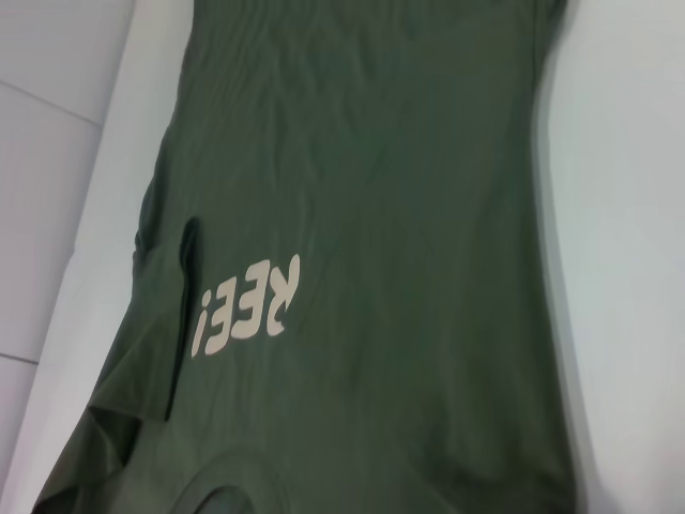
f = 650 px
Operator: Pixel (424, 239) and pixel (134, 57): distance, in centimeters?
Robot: 84.0 cm.
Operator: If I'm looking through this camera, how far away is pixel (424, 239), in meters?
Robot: 0.307 m.
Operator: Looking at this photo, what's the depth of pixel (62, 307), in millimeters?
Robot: 887 mm.
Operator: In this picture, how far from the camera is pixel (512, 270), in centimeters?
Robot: 26.0 cm.
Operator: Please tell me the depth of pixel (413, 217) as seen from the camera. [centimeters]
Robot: 31.9 cm.
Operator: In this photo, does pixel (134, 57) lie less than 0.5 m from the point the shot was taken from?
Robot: No.
